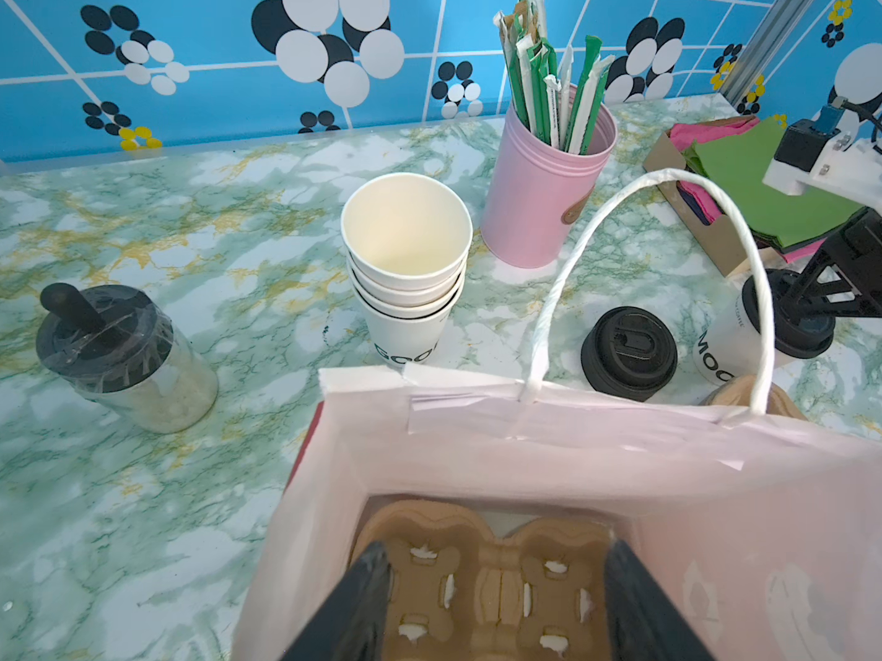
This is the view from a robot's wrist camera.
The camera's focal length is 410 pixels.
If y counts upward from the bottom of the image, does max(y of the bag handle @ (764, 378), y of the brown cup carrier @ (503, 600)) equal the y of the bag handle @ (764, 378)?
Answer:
yes
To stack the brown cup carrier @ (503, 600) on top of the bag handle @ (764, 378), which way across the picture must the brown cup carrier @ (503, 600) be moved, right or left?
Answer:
right
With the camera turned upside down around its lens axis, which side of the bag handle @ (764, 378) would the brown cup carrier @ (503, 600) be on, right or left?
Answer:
right
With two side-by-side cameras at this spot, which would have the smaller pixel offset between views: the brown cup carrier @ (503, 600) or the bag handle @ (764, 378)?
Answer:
the brown cup carrier
